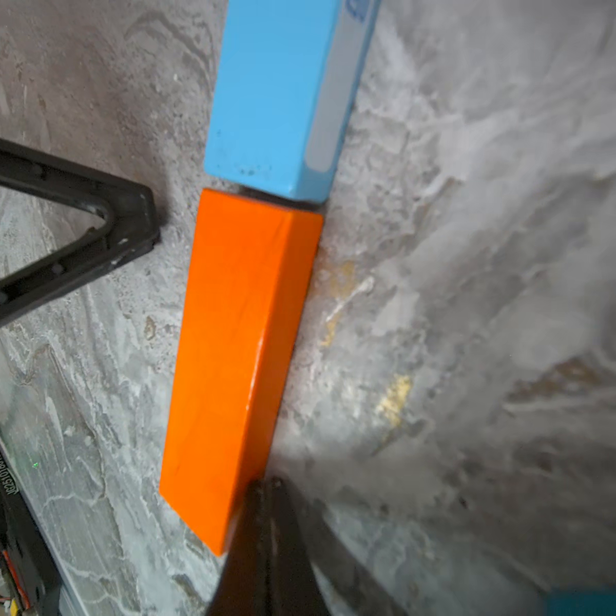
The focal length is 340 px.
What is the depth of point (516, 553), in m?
0.062
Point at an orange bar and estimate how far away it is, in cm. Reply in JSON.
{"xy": [255, 240], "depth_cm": 7.3}
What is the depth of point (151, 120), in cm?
11.6
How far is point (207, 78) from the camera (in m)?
0.098
